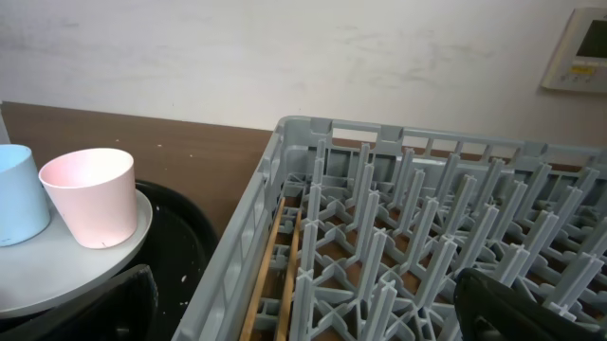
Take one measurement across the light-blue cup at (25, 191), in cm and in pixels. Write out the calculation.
Actual size ≈ 9.7 cm
Edge pixels: (25, 147), (25, 240)
Size in pixels = 240 − 147 = 93 px
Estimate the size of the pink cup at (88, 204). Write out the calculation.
Actual size ≈ 10.0 cm
Edge pixels: (85, 150), (91, 247)
Size in pixels = √((91 − 85)² + (247 − 150)²) = 97 px
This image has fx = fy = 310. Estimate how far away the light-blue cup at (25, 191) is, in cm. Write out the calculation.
Depth = focal length × actual size ÷ size in pixels = 310 × 9.7 ÷ 93 = 32.3 cm
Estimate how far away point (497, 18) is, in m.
0.490
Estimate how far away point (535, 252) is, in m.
0.301
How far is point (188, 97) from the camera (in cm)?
62.2
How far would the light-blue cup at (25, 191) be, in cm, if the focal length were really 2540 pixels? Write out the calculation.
Depth = focal length × actual size ÷ size in pixels = 2540 × 9.7 ÷ 93 = 264.9 cm
